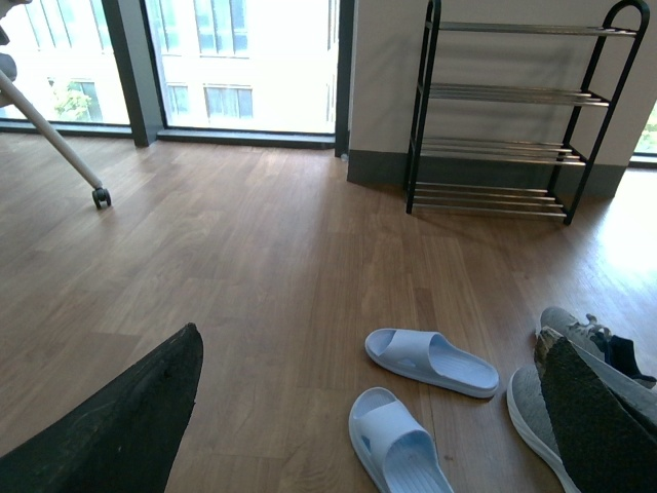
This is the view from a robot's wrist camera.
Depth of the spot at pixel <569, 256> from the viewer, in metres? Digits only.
1.019
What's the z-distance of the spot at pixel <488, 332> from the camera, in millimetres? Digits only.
793
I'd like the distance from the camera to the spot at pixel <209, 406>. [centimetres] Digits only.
65.5
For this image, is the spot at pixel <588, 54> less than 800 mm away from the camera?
No
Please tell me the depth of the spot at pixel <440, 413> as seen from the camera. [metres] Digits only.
0.651
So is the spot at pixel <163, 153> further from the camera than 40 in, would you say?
Yes
